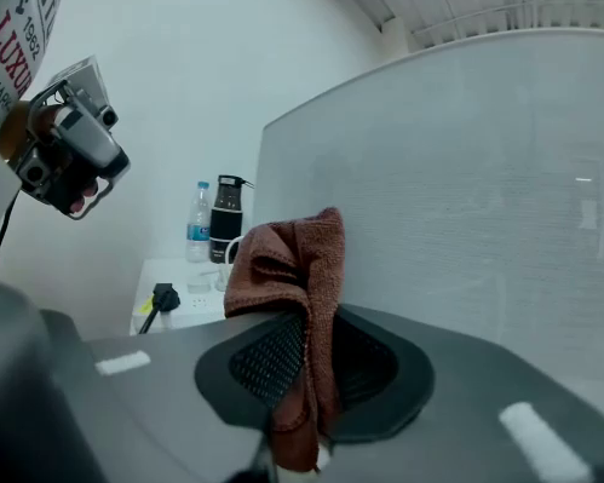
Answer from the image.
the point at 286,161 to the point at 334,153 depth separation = 4 cm.
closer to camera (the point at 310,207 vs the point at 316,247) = The point at 316,247.
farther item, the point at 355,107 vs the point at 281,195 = The point at 281,195.
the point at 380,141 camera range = 9 cm.
